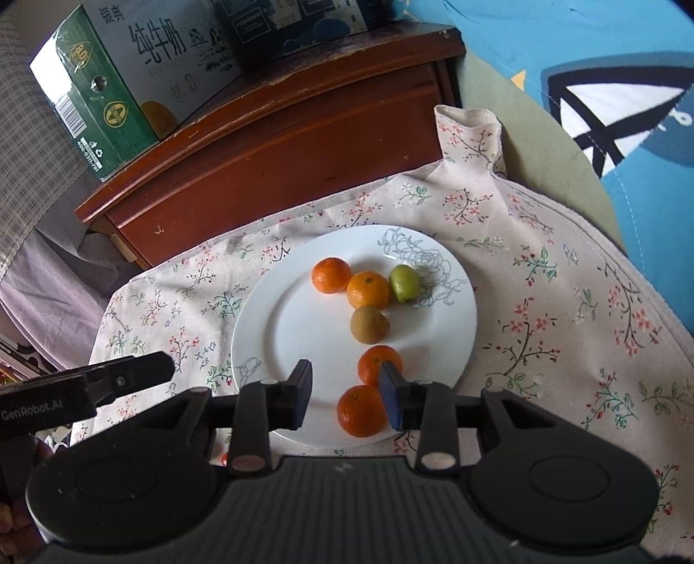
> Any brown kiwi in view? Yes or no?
Yes.
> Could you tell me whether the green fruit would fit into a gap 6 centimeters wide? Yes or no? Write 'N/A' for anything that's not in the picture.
Yes.
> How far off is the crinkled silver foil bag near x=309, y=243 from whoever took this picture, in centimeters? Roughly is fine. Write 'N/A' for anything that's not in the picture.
N/A
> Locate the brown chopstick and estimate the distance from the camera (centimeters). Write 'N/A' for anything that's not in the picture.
N/A
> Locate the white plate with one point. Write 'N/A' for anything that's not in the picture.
x=277, y=329
